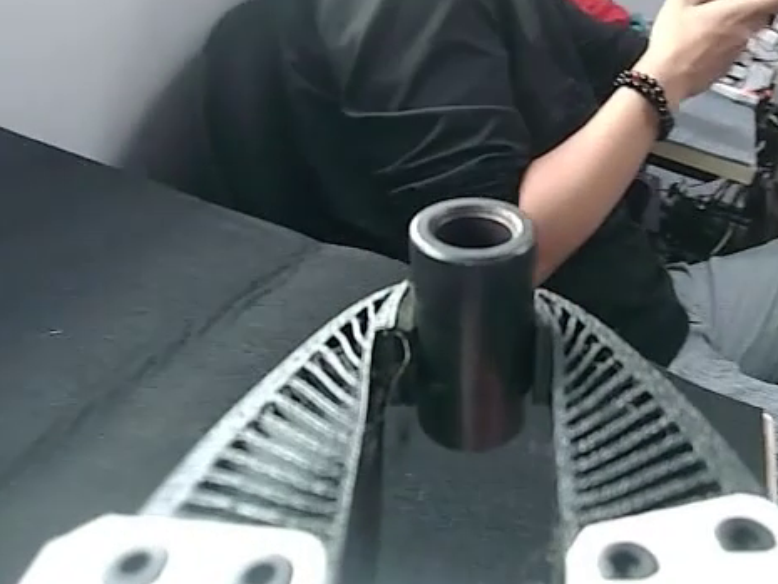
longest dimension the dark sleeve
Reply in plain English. Along its longest axis, the dark sleeve measures 4.2 cm.
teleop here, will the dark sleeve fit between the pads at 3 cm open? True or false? true
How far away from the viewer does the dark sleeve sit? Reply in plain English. The depth of the dark sleeve is 11.9 cm.
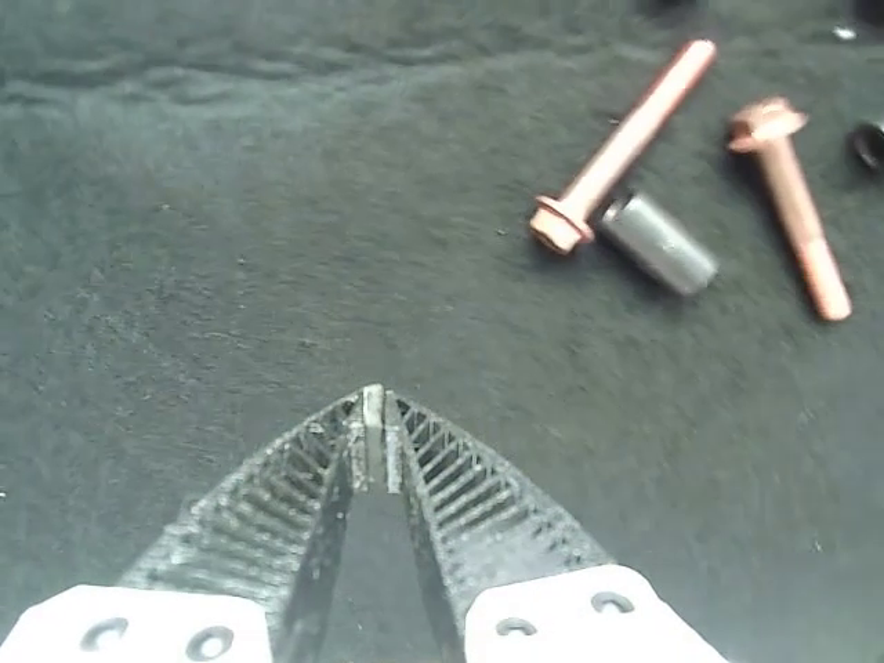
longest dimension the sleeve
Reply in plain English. Along its longest axis, the sleeve measures 3.9 cm.
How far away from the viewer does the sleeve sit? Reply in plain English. The depth of the sleeve is 18.9 cm.
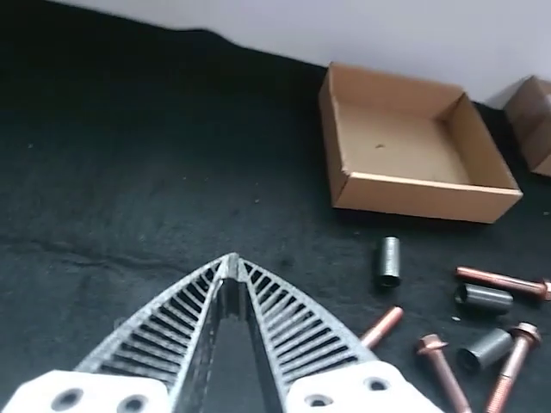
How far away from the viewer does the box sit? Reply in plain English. The depth of the box is 30.4 cm.
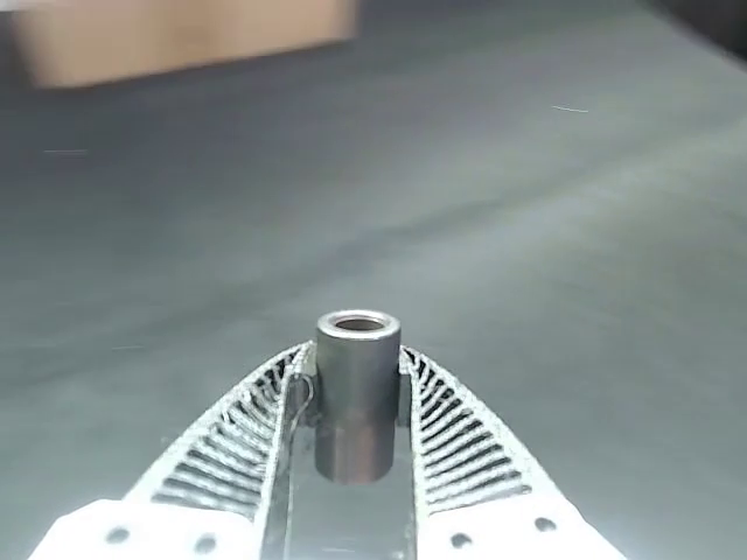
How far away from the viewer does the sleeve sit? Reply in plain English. The depth of the sleeve is 11.6 cm.
